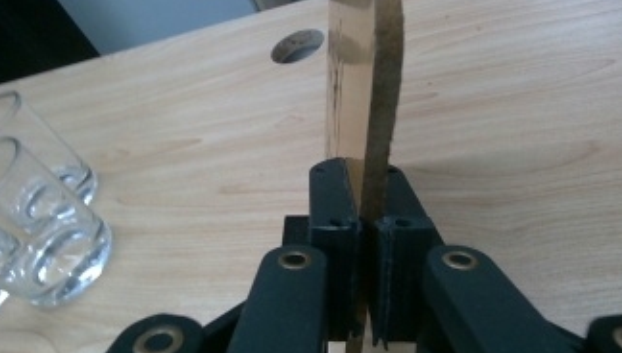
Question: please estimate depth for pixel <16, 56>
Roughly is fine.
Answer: 140 cm

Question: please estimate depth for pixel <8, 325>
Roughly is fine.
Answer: 27 cm

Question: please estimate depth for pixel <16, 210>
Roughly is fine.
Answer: 22 cm

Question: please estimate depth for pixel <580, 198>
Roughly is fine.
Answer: 19 cm

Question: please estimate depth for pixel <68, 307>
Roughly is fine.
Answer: 26 cm

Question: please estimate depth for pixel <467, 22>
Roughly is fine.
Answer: 30 cm

